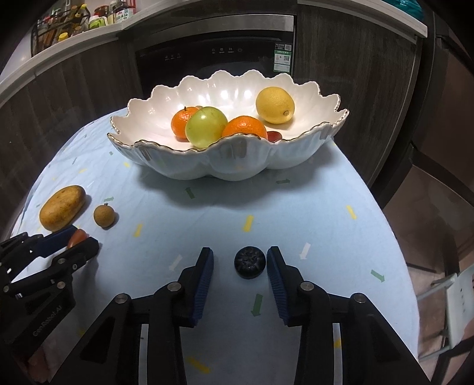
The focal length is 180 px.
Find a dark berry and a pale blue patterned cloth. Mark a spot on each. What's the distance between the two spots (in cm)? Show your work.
Dark berry: at (249, 261), depth ≈ 11.3 cm
Pale blue patterned cloth: at (237, 213), depth ≈ 15.2 cm
Difference across the image ≈ 3.0 cm
Depth difference = 15.2 - 11.3 = 3.9 cm
Total distance = sqrt(difference across the image^2 + depth difference^2) = sqrt(3.0^2 + 3.9^2) = 4.9 cm
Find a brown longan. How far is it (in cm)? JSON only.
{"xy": [104, 216], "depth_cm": 13.6}
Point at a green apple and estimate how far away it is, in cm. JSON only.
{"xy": [205, 127], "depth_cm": 17.1}
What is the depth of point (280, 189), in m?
0.17
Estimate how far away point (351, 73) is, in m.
0.30
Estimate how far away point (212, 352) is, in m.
0.08
